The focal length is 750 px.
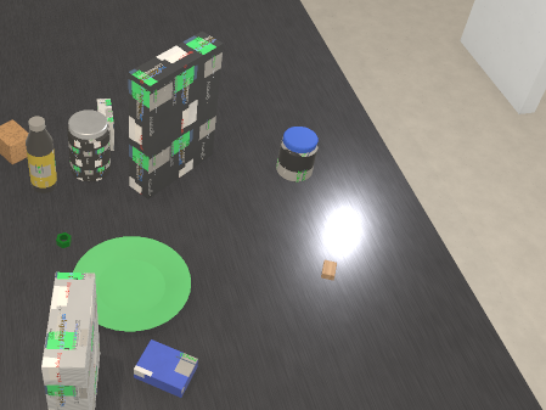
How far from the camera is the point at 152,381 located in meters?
1.206

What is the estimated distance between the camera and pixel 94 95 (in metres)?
1.710

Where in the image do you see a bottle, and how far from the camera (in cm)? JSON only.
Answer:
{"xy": [40, 157], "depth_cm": 140.9}

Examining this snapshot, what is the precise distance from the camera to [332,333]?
1.338 metres

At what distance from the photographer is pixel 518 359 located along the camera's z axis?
2.116 m

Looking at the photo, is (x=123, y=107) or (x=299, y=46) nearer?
(x=123, y=107)

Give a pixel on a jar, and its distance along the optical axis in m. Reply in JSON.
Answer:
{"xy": [89, 145], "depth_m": 1.439}

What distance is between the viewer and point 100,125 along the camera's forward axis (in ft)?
4.739

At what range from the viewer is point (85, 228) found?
1.429m

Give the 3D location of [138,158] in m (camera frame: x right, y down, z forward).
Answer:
(-0.263, -0.090, 1.448)

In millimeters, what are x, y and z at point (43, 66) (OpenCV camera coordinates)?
(-551, -333, 1762)

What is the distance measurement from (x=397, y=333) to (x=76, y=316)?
0.596 metres

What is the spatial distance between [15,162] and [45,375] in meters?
0.666

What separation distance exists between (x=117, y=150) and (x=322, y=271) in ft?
1.711

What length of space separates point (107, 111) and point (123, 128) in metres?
0.097

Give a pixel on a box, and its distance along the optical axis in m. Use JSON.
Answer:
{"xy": [10, 141], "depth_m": 1.494}

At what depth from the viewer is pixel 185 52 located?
4.526 ft

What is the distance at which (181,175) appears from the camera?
156.2 cm
